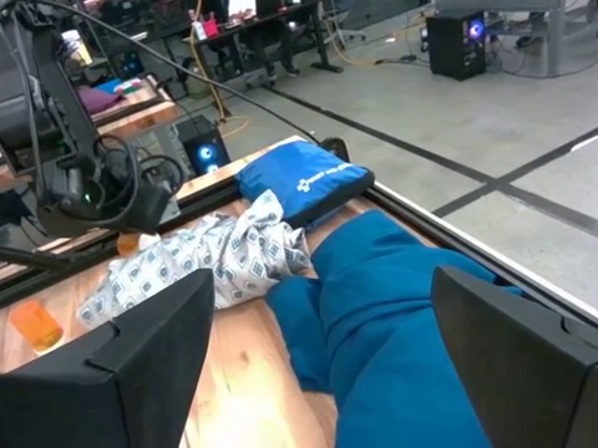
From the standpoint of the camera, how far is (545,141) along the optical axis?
220.2cm

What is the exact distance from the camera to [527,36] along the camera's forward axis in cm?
295.5

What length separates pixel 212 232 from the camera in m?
0.543

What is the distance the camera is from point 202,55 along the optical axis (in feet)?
13.999

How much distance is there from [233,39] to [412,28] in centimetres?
225.5

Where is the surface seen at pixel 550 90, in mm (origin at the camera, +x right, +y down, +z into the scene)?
(1669, -890, 2675)

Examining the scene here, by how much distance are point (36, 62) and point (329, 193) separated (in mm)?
399

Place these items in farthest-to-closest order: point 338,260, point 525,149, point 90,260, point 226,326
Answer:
point 525,149 > point 90,260 > point 226,326 > point 338,260

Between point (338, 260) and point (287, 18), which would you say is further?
point (287, 18)

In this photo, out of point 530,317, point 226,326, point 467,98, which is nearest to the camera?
point 530,317

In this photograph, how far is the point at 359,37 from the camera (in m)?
5.321

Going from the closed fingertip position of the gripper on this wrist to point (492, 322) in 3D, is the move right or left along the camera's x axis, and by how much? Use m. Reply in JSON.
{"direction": "right", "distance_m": 0.029}

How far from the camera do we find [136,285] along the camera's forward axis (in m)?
0.509

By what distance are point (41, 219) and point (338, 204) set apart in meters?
0.385

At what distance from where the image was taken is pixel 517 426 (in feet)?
0.243

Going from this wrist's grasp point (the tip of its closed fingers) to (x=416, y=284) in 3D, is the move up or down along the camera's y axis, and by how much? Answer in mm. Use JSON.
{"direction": "down", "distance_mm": 37}

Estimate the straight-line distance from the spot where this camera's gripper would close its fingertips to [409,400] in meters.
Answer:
0.214

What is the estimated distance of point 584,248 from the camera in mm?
1540

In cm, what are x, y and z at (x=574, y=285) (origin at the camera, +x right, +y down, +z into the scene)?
(97.2, 21.8, 142.2)

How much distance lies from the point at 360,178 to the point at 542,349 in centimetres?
54.1

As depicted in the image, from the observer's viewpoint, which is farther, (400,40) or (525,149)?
(400,40)

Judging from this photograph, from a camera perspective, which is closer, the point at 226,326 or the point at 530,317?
the point at 530,317

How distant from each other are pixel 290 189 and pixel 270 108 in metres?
3.654

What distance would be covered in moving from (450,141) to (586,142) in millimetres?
701

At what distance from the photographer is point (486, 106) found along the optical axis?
275.3 cm

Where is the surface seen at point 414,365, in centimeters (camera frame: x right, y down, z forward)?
(8.6, 10.5, 30.1)

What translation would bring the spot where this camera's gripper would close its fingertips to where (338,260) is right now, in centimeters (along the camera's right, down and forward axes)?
(3.3, 2.1, 32.7)
